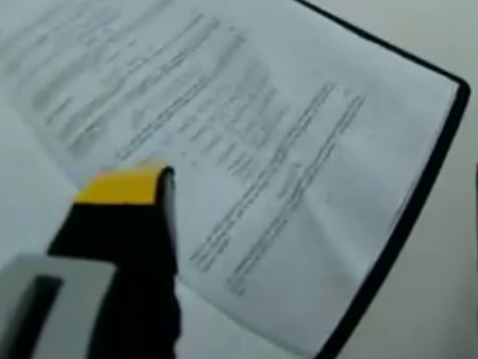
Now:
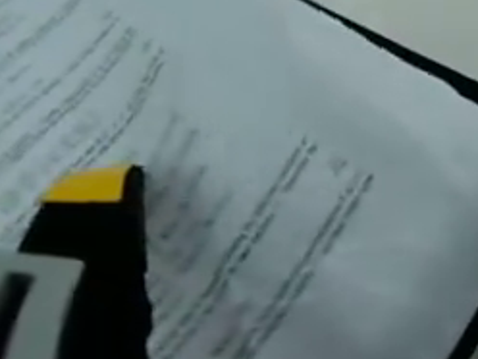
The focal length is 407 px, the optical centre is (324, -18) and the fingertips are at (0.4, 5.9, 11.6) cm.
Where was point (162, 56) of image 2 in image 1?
[243, 35]
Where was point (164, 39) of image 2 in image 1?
[242, 25]
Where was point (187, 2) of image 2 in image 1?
[250, 5]
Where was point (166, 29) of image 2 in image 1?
[241, 20]
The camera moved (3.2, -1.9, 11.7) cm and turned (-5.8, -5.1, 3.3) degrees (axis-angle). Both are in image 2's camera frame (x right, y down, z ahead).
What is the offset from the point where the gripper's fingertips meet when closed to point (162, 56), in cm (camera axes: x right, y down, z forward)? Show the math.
Match in image 1: (243, 35)
Lens distortion: noticeable, but triangulation still works here
With the camera's turn undone = (243, 35) rotated by (5.8, 5.1, -3.3) degrees = (283, -3)
Parallax in x = 283 − 162 = 121 px
Pixels from centre = 283 − 324 = -41 px
Depth = (focal length × move right − pixels from centre × move ahead) ÷ parallax = (407 × 3.2 − (-41) × 11.7) ÷ 121 = (1302.4 − (-479.7)) ÷ 121 = 1782.1 ÷ 121 = 14.7 cm
Right of the camera ≈ -6.3 cm
Down from the camera ≈ 2.9 cm
From the fingertips = (right, down, depth) − fingertips = (-6.3, 2.9, 14.7) − (0.4, 5.9, 11.6) = (-6.7, -3.0, 3.1) cm
Between the fingers? no
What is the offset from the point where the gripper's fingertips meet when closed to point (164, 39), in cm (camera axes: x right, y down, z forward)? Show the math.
Match in image 1: (242, 25)
Lens distortion: noticeable, but triangulation still works here
With the camera's turn undone = (242, 25) rotated by (5.8, 5.1, -3.3) degrees = (281, -13)
Parallax in x = 281 − 164 = 117 px
Pixels from centre = 281 − 324 = -43 px
Depth = (focal length × move right − pixels from centre × move ahead) ÷ parallax = (407 × 3.2 − (-43) × 11.7) ÷ 117 = (1302.4 − (-503.1)) ÷ 117 = 1805.5 ÷ 117 = 15.4 cm
Right of the camera ≈ -6.4 cm
Down from the camera ≈ 2.3 cm
From the fingertips = (right, down, depth) − fingertips = (-6.4, 2.3, 15.4) − (0.4, 5.9, 11.6) = (-6.8, -3.6, 3.8) cm
Between the fingers? no
